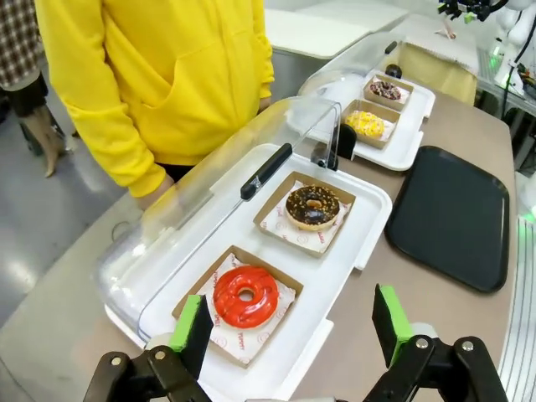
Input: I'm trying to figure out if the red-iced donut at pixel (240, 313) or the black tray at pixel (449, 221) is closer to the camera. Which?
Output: The red-iced donut.
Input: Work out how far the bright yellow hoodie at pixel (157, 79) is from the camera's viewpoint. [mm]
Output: Its depth is about 470 millimetres.
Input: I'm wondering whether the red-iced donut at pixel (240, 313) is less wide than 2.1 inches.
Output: no
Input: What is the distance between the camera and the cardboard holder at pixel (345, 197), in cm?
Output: Roughly 53.9 centimetres.
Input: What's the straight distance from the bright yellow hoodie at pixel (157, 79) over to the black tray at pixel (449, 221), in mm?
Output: Roughly 607 millimetres.
